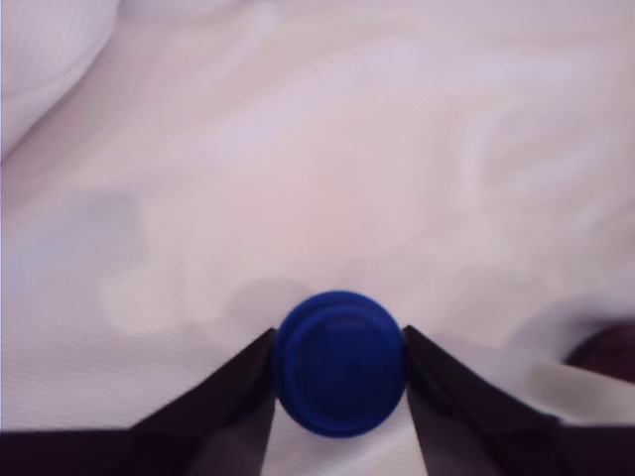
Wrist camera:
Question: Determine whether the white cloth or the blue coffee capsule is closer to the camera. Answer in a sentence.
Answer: The blue coffee capsule is the nearer one.

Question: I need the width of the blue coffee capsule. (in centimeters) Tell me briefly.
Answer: Maybe 3.2 centimeters.

